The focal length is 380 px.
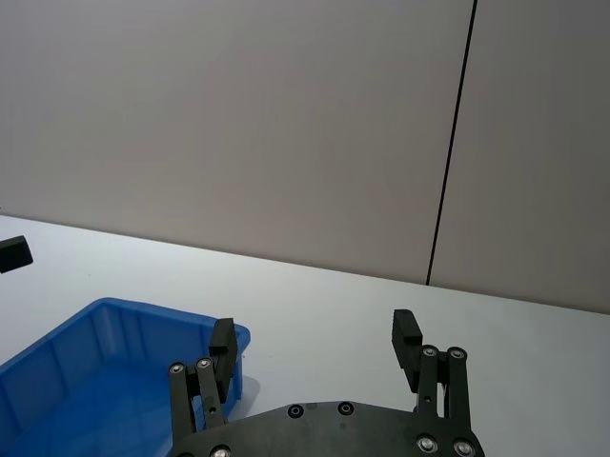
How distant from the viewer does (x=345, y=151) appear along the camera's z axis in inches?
21.39

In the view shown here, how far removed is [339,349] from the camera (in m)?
0.440

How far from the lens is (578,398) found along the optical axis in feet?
1.241

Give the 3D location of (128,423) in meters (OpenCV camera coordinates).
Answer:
(-0.159, 0.176, 0.337)

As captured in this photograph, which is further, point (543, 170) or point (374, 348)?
point (543, 170)

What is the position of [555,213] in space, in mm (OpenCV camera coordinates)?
(329, -20, 487)

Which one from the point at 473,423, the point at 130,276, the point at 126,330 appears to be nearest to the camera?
the point at 473,423

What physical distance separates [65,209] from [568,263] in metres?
0.879

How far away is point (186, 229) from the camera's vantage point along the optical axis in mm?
678

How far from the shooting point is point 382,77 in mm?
493

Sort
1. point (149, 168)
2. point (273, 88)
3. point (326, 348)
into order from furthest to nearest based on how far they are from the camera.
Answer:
point (149, 168)
point (273, 88)
point (326, 348)

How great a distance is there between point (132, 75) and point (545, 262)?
67.8 centimetres

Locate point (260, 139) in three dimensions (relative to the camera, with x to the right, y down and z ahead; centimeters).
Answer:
(-6.5, -13.7, 57.4)

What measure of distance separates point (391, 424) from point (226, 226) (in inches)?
22.73

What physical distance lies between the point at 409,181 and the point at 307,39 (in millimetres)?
239

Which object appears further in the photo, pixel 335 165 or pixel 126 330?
pixel 335 165

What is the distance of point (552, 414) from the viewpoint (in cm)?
36.0

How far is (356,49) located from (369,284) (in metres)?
0.333

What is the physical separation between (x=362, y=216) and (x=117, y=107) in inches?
17.53

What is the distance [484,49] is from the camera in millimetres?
447

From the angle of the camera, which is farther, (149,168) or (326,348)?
(149,168)

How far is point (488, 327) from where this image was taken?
1.574ft

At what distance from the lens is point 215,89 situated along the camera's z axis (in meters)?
0.566
